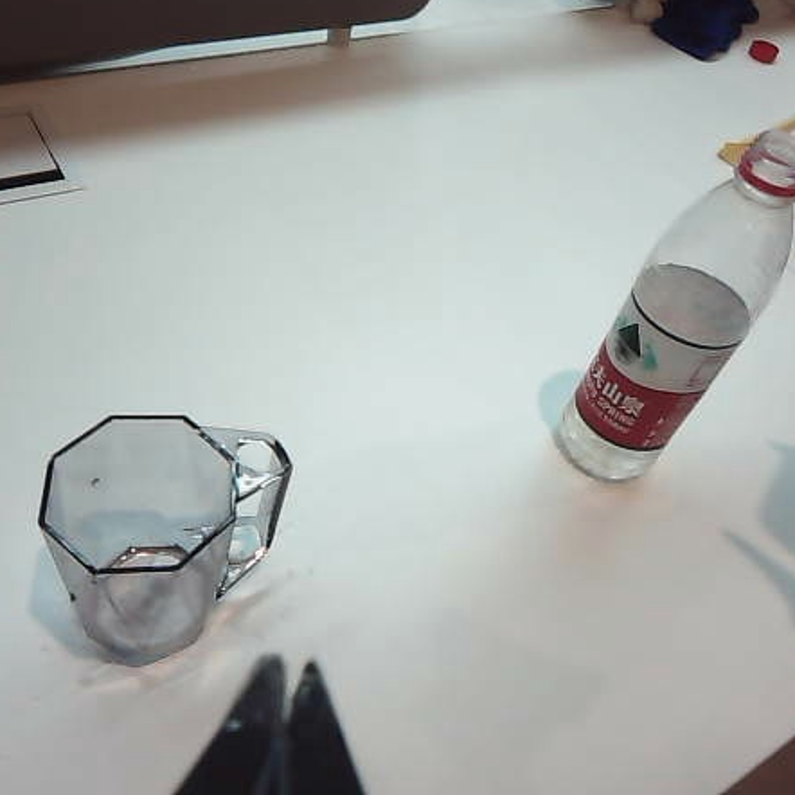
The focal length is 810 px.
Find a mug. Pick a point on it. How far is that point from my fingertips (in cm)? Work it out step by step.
Where the fingertips would meet: at (291, 692), depth: about 9.5 cm
Mug: at (150, 533), depth: about 42.4 cm
Ahead = object depth - fingertip depth = 42.4 - 9.5 = 32.9 cm
Right of the fingertips: about -10.5 cm
Down from the fingertips: about 4.9 cm
Total distance = sqrt(ahead^2 + right^2 + down^2) = sqrt(32.9^2 + (-10.5)^2 + 4.9^2) = 34.9 cm
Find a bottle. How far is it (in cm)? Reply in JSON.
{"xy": [680, 335], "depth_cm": 42.1}
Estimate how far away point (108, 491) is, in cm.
39.3
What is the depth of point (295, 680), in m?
0.40
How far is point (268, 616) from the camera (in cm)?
42.2
